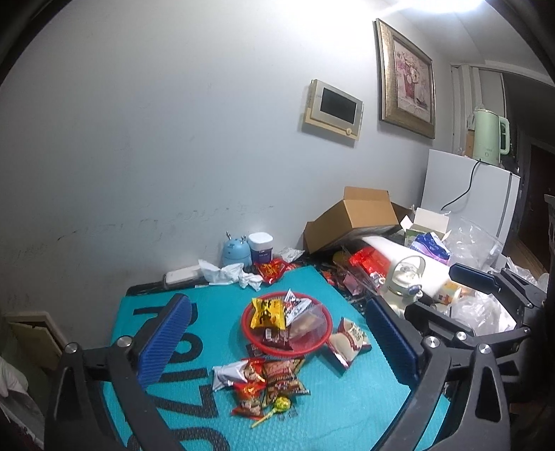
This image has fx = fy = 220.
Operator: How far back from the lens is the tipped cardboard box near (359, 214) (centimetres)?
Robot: 58.1
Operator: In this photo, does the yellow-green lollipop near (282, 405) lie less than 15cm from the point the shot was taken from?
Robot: No
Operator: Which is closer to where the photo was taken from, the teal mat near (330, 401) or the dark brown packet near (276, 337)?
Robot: teal mat
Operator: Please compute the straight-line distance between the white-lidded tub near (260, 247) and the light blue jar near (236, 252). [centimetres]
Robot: 7.8
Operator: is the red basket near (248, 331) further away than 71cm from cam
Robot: No
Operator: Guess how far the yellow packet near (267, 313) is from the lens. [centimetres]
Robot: 40.5
